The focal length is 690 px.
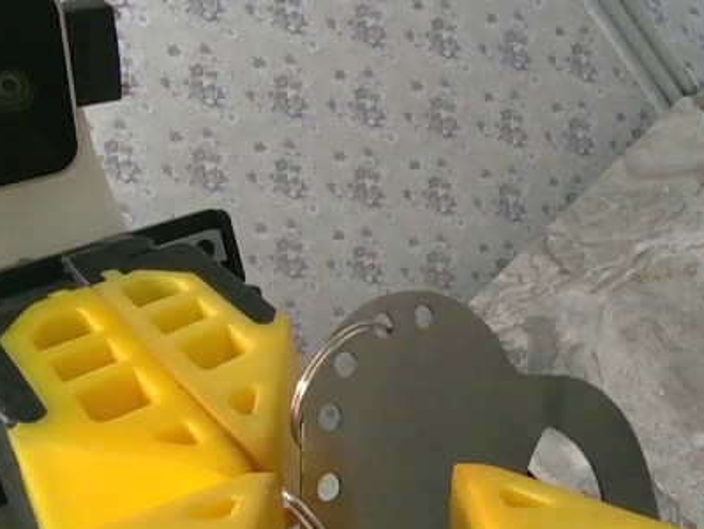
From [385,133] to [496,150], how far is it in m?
0.135

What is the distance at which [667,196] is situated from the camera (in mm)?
635

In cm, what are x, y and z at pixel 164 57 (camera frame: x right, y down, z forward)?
(-19.0, -21.1, 69.5)

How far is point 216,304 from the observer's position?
0.439 ft

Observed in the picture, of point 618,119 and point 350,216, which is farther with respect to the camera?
point 618,119

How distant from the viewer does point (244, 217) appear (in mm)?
740

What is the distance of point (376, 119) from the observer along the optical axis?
754mm

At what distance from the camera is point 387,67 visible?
0.748m

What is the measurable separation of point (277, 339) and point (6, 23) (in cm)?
8.4

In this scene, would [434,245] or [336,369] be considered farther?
[434,245]

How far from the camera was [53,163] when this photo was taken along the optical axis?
155mm

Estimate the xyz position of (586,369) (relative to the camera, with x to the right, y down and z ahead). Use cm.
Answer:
(18.1, 8.1, 53.2)

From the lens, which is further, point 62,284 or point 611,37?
point 611,37

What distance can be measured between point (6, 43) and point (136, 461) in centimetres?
9.1

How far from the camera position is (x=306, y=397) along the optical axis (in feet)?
0.339

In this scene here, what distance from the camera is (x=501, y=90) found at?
2.564ft

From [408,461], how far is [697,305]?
456 millimetres

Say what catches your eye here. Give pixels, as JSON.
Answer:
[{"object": "wire ring", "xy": [320, 357]}]
